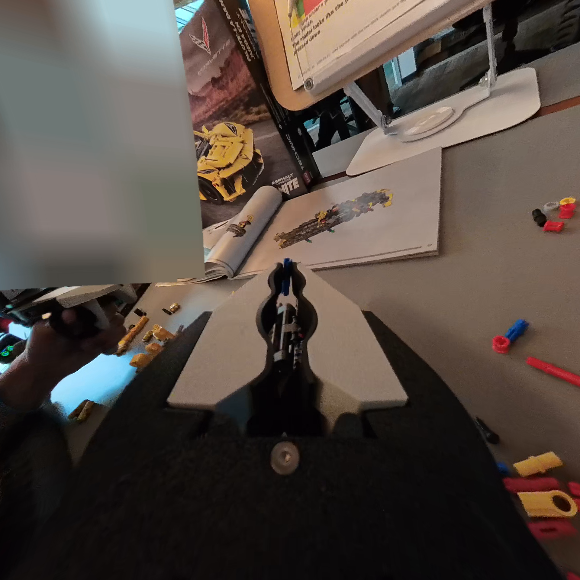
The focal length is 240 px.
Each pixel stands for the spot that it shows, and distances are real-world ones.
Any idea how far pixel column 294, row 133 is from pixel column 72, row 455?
roughly 526 mm
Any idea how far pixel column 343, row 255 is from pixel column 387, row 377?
roughly 206 mm
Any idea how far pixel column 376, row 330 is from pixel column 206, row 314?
roughly 64 mm
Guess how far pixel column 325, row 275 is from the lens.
roughly 262 mm
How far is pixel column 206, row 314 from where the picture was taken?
roughly 94 mm
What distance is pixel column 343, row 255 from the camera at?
roughly 264 mm
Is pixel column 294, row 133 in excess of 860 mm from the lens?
no
